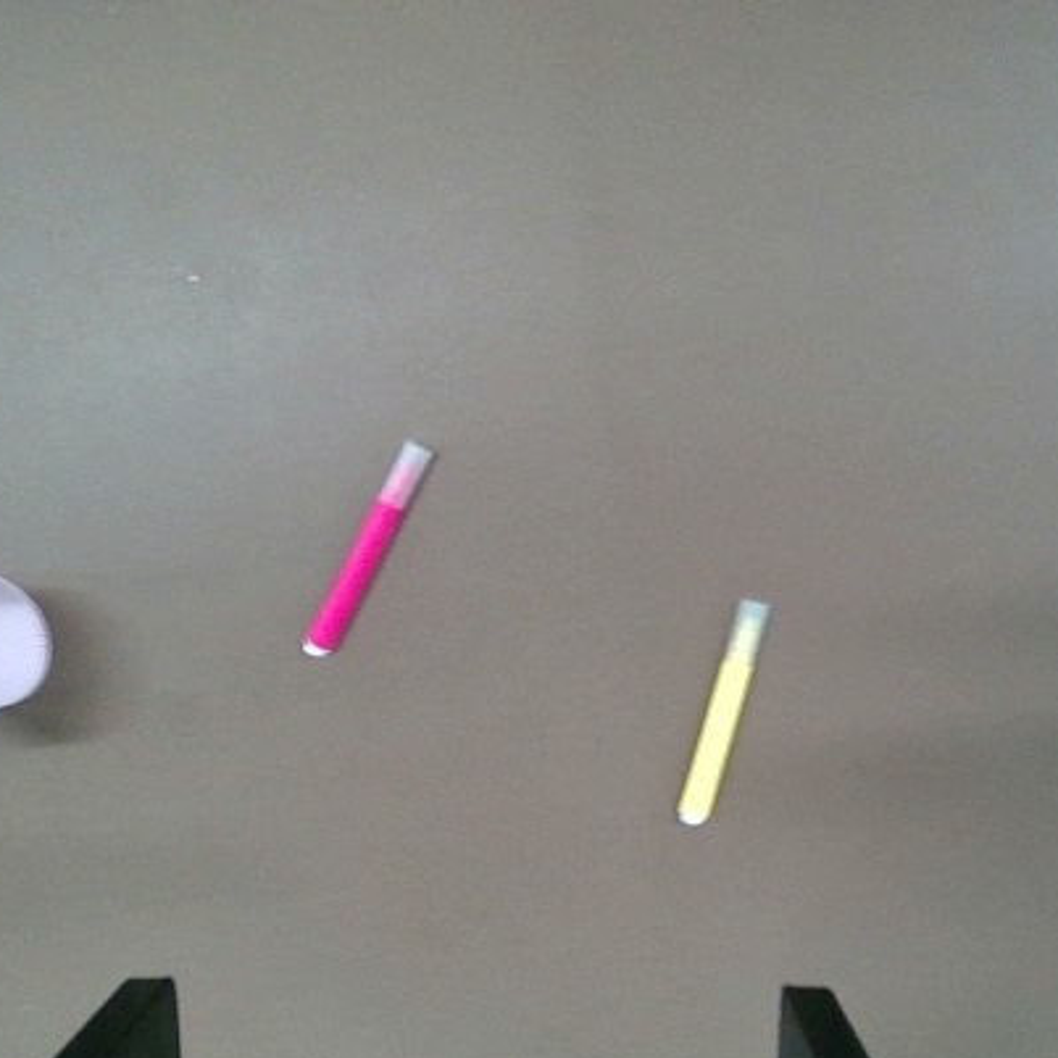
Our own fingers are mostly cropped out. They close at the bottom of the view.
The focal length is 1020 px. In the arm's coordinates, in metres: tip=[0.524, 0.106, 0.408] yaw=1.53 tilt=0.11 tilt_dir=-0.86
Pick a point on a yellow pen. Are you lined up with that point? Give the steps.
Yellow pen: at (735, 677)
Spot straight below the gripper: (591, 599)
Error right in the image ≈ 0.081 m
Error up in the image ≈ -0.044 m
Image right, in the arm's axes = (cos(yaw), sin(yaw)) = (cos(1.53), sin(1.53)) = (0.041, 0.999)
Image up, in the arm's axes = (-sin(yaw), cos(yaw)) = (-0.999, 0.041)
Move = error right × image right + error up × image up = 0.081 × (0.041, 0.999) + (-0.044) × (-0.999, 0.041) = (0.047, 0.079) m
Goal = tip + move = (0.524, 0.106) + (0.047, 0.079) = (0.571, 0.185) m
Distance to move = √(0.047² + 0.079²) = 0.092 m
Lined up (within 0.02 m)? 0.092 ≥ 0.02, so no
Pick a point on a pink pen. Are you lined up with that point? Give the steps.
Pink pen: at (382, 519)
Spot straight below the gripper: (591, 599)
Error right in the image ≈ -0.115 m
Error up in the image ≈ 0.046 m
Image right, in the arm's axes = (cos(yaw), sin(yaw)) = (cos(1.53), sin(1.53)) = (0.041, 0.999)
Image up, in the arm's axes = (-sin(yaw), cos(yaw)) = (-0.999, 0.041)
Move = error right × image right + error up × image up = -0.115 × (0.041, 0.999) + 0.046 × (-0.999, 0.041) = (-0.051, -0.113) m
Goal = tip + move = (0.524, 0.106) + (-0.051, -0.113) = (0.473, -0.007) m
Distance to move = √((-0.051)² + (-0.113)²) = 0.124 m
Lined up (within 0.02 m)? 0.124 ≥ 0.02, so no
